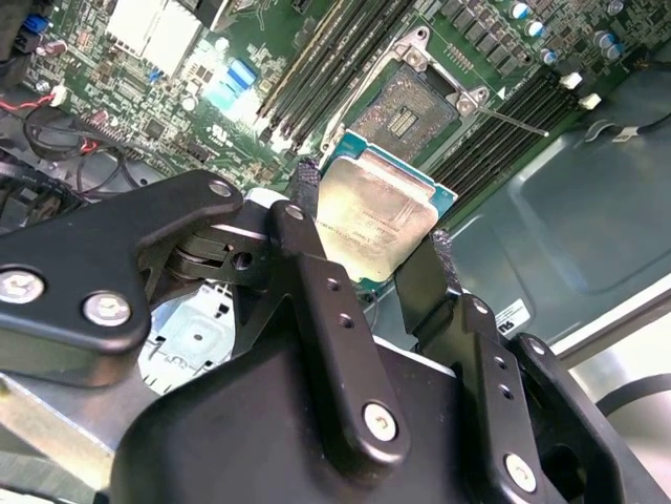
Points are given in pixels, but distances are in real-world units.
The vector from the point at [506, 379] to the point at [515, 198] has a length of 23 centimeters.
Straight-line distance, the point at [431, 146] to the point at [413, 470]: 26 centimeters.
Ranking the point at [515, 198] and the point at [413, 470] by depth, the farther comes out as the point at [515, 198].
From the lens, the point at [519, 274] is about 25 centimeters away.
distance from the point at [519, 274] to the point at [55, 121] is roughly 33 centimeters
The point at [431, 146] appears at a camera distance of 29 centimeters.
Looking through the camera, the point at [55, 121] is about 29 centimeters away.
